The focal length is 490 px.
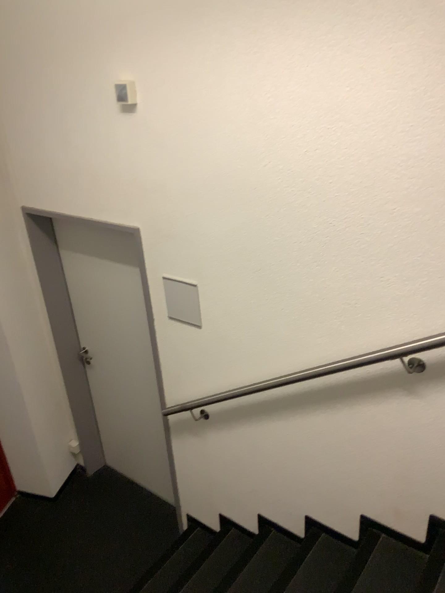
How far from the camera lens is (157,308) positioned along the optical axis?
94.2 inches

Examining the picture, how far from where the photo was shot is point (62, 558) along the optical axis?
2990 millimetres

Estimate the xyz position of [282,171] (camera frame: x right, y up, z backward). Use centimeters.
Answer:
(21, 41, -172)

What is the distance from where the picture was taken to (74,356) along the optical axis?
329 centimetres

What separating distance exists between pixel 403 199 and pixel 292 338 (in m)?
0.73

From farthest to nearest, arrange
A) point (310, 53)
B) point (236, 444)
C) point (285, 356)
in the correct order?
point (236, 444) > point (285, 356) > point (310, 53)

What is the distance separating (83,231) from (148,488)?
72.0 inches

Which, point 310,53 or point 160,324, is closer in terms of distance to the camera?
point 310,53

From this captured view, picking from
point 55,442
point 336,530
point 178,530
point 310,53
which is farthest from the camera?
point 55,442

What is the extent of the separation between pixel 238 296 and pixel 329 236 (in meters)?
0.52

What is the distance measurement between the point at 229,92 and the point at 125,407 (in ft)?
7.33

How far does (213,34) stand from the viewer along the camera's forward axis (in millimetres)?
1685

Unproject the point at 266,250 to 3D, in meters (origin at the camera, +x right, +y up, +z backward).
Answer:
(0.17, 0.15, -1.88)

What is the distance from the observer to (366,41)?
1394 mm

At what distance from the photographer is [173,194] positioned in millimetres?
2070

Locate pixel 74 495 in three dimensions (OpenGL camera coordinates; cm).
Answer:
(-103, -144, -344)

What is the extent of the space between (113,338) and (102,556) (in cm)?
132

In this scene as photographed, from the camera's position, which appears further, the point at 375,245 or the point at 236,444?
the point at 236,444

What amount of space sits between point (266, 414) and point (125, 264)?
112cm

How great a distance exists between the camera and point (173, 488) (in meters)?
2.95

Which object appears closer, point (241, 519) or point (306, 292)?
point (306, 292)

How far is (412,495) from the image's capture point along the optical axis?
6.20 feet

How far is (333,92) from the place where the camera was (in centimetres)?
150
